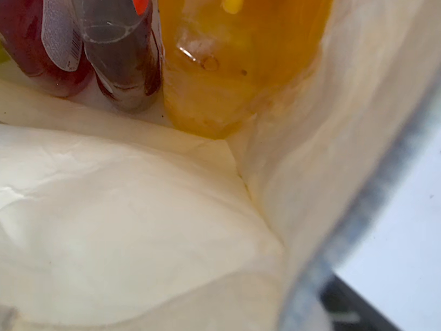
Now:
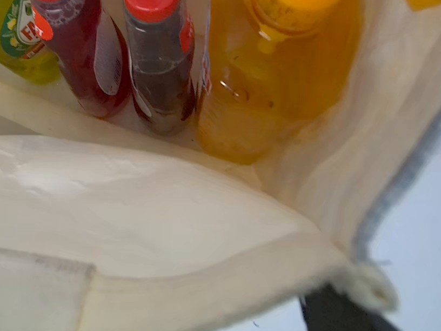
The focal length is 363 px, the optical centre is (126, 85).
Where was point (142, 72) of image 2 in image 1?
[93, 41]
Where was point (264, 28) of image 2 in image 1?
out of view
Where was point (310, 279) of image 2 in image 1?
moved
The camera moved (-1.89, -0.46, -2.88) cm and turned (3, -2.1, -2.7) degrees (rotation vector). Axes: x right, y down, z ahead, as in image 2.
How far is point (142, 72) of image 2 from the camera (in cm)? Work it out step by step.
In image 1: (93, 41)
Lens distortion: small
With the camera's turn undone = (93, 41) rotated by (-3, 2.1, 2.7) degrees = (108, 59)
Disparity in x = 108 - 142 = -34 px
Pixels from centre = 108 - 126 = -18 px
Depth = (focal length * move right - pixels from centre * move ahead) / disparity = (363 * (-1.89) - (-18) * (-2.88)) / (-34) = (-686.07 - 51.84) / (-34) = -737.91 / (-34) = 21.7 cm
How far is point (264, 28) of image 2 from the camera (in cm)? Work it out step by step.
In image 1: out of view, so can't triangulate
Estimated depth ~ 16.6 cm
